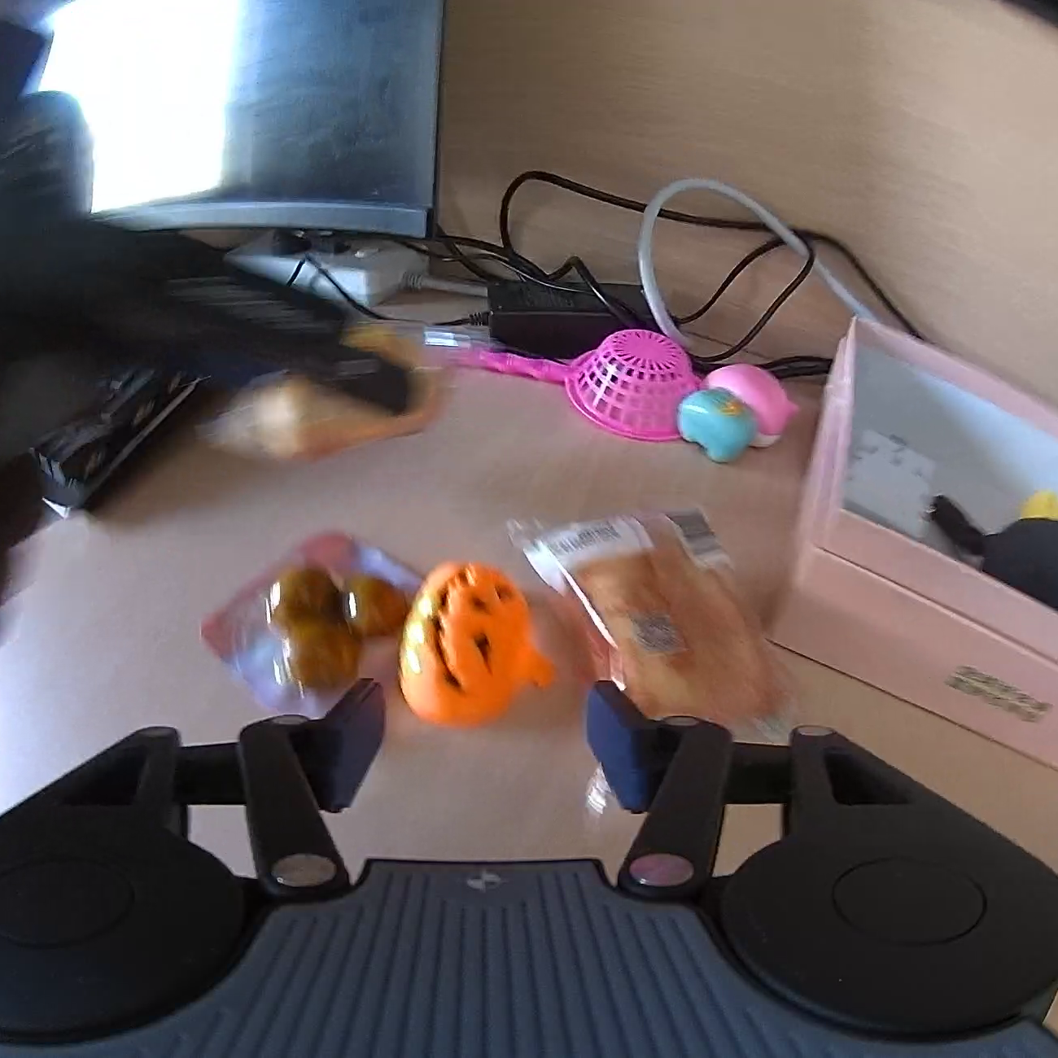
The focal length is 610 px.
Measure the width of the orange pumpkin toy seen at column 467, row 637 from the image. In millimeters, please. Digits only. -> 47
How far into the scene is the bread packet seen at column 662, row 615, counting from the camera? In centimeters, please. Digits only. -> 18.8
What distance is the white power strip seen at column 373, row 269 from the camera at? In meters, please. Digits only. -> 0.423
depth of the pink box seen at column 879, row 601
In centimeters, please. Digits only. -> 17.8
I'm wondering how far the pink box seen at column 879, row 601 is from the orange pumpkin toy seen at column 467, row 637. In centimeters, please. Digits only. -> 14.2
